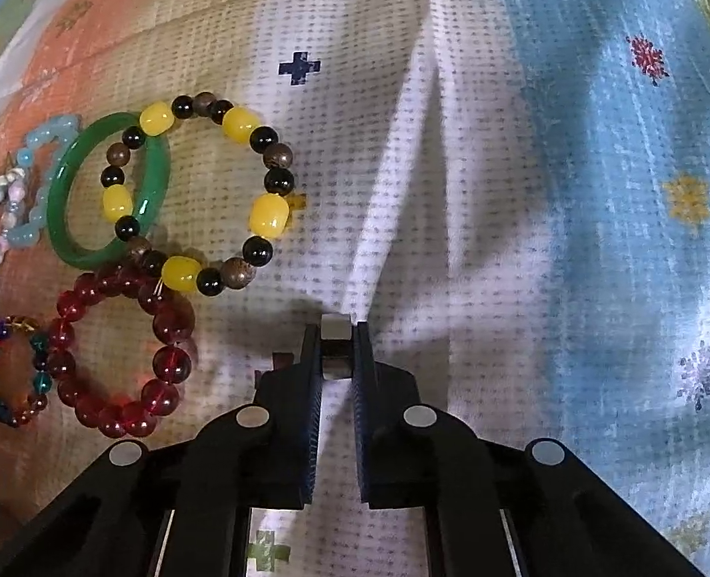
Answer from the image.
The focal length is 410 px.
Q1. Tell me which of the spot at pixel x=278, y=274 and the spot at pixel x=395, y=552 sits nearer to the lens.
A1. the spot at pixel x=395, y=552

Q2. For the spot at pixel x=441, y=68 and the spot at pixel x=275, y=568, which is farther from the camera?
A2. the spot at pixel x=441, y=68

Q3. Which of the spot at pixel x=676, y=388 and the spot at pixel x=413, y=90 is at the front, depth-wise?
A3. the spot at pixel x=676, y=388

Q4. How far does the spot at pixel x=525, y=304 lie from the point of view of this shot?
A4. 0.109 m

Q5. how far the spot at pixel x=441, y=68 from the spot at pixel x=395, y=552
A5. 0.154 m

